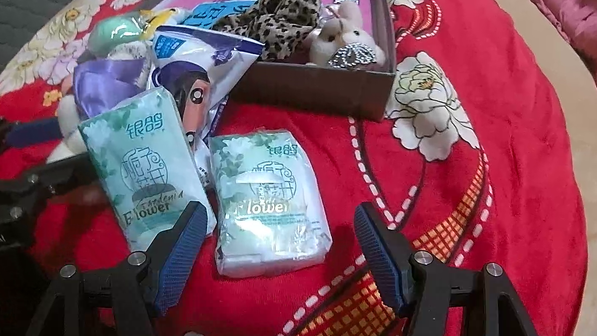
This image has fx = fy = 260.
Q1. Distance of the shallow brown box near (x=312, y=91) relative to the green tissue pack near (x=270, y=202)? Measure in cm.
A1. 7.8 centimeters.

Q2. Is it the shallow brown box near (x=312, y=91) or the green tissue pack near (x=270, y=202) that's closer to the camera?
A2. The green tissue pack.

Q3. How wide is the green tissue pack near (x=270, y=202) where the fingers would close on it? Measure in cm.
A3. 5.3 centimeters.

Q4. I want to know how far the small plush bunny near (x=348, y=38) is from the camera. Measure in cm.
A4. 15.6 centimeters.

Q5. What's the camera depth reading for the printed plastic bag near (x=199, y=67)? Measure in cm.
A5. 13.8 centimeters.

